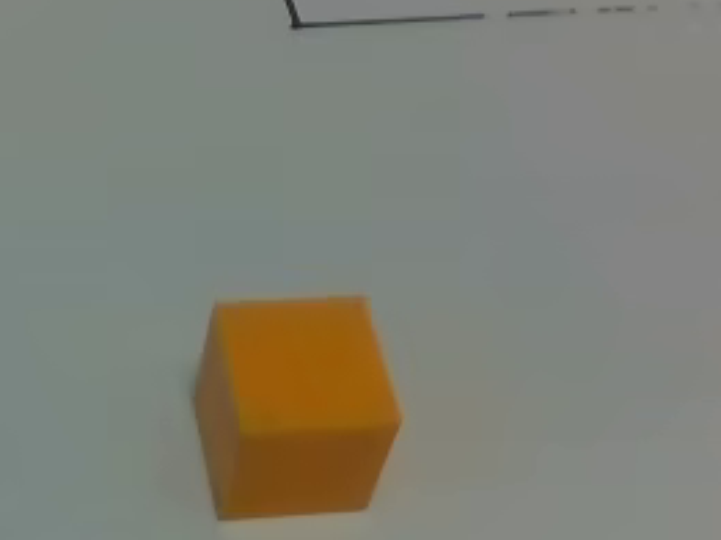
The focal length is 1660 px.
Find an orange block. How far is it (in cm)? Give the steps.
Position in the image: (293, 398)
Endpoints: (291, 302), (305, 513)
Span in the image = sqrt((305 - 291)**2 + (513 - 302)**2) = 211 px
True span ~ 5.3 cm
Distance from the camera = focal length * true span / span in the image = 1660 * 5.3 / 211 = 41.7 cm
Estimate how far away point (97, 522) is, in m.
0.415
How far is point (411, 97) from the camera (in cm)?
53.0
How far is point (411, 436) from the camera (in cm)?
44.3
